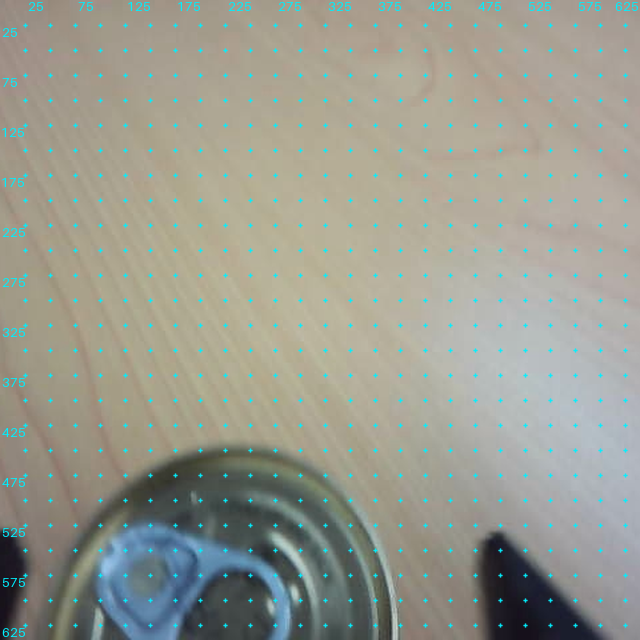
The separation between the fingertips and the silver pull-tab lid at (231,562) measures 4.2 cm.
